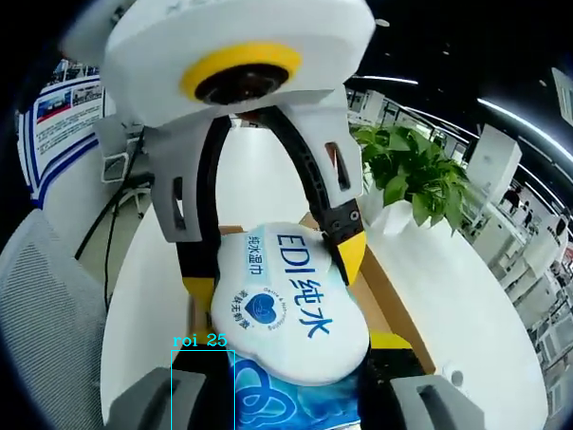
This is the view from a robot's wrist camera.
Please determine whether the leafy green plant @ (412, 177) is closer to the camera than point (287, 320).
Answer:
No.
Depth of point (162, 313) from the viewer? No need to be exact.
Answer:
About 239mm.
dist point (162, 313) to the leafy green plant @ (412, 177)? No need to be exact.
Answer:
About 562mm, straight-line.
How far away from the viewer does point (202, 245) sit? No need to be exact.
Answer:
Its depth is about 98mm.
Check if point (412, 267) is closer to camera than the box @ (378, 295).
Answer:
No.
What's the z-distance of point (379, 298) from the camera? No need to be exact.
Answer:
I'd say 306mm.
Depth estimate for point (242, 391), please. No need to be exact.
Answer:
Roughly 57mm.
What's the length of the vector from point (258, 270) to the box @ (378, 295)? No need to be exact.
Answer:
I get 298mm.
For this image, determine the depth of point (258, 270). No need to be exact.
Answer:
About 102mm.
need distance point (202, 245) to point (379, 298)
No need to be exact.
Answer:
Close to 324mm.
